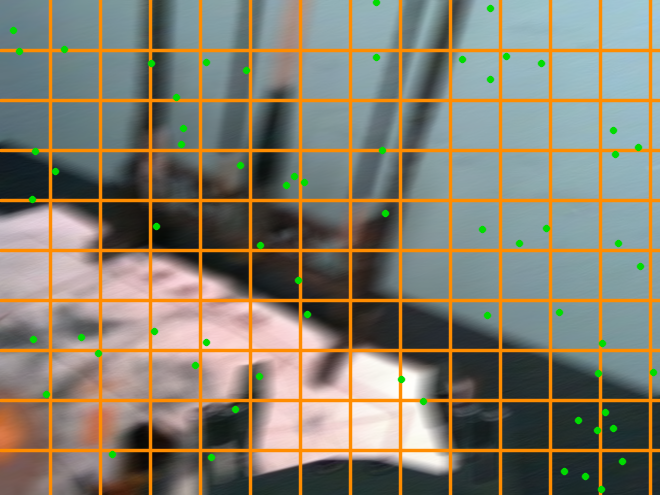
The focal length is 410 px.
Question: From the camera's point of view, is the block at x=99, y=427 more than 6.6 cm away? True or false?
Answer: True

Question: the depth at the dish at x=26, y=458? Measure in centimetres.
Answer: Roughly 20.2 cm

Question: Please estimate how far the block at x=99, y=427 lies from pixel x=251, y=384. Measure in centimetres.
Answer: Roughly 6.4 cm

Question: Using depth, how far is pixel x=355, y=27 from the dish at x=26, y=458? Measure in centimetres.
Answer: Roughly 41.3 cm

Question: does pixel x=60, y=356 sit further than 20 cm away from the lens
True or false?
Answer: True

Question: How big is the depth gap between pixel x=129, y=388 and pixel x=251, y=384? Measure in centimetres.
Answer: Roughly 11.9 cm

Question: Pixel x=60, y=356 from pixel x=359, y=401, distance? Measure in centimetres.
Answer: Roughly 21.4 cm

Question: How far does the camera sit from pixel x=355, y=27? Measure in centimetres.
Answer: Roughly 39.3 cm

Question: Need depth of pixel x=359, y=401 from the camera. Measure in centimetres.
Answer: Roughly 30.1 cm

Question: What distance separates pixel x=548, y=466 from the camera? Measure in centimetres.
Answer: Roughly 28.5 cm

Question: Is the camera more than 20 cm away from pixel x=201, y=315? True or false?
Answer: True

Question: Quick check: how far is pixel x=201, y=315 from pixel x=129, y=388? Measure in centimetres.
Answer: Roughly 9.2 cm

